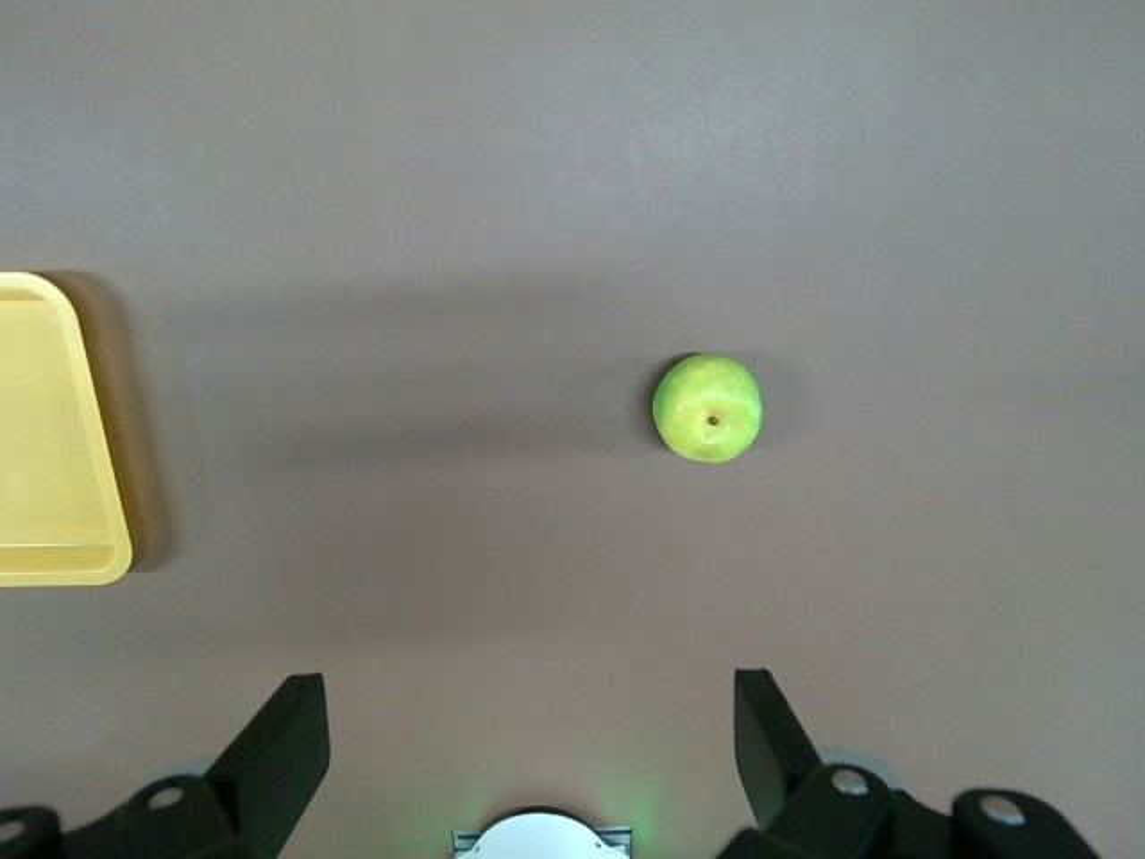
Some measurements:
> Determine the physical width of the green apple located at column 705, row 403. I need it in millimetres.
I'd say 80 mm.
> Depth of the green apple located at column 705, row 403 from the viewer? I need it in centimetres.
About 50 cm.
